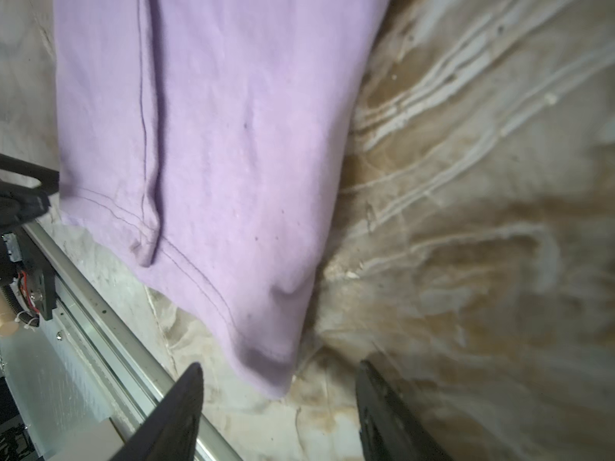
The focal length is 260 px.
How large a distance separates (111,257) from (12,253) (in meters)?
0.228

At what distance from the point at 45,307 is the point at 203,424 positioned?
0.253m

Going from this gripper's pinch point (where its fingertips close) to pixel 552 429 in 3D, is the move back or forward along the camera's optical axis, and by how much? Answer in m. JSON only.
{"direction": "back", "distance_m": 0.020}

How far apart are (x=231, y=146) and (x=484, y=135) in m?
0.079

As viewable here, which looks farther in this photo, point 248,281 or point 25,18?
point 25,18

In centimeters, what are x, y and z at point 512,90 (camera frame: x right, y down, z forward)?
(4.8, -3.1, 6.7)

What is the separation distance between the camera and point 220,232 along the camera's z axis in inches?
4.29

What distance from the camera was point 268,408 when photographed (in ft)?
0.407

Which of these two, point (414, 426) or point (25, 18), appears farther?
point (25, 18)

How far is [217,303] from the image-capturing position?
11.6 cm

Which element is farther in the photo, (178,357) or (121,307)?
(121,307)

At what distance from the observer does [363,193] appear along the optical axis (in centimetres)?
8.7

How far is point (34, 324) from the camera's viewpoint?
1.038ft

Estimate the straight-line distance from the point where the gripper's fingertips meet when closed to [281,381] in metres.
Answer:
0.009

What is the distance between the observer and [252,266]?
97mm

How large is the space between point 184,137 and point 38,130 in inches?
9.07

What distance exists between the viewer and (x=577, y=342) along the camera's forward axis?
0.227ft

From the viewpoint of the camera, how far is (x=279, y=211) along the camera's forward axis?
8.9cm

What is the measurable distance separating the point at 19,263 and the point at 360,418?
409 mm

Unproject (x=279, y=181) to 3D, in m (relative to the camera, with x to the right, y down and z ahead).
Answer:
(-0.010, -0.016, 0.088)

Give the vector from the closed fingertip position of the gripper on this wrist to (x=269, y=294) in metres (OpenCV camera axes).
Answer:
(-0.003, -0.028, 0.000)

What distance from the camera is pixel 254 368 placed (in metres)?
0.102

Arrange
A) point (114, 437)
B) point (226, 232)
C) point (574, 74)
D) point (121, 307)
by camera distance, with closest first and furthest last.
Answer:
1. point (574, 74)
2. point (226, 232)
3. point (121, 307)
4. point (114, 437)

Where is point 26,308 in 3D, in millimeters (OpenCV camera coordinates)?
(-373, 97, 307)

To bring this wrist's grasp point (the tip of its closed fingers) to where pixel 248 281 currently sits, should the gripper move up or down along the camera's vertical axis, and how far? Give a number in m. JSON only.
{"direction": "up", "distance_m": 0.031}

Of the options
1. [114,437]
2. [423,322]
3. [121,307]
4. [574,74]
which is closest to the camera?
[574,74]

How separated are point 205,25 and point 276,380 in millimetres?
131
